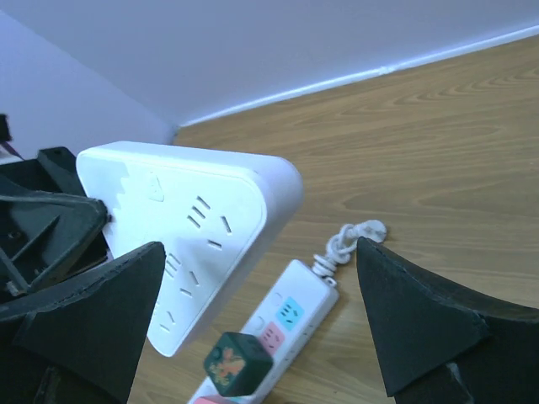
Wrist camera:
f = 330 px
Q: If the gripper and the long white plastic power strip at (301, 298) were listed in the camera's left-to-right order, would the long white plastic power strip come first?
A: No.
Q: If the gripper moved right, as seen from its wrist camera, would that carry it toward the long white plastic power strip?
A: Yes.
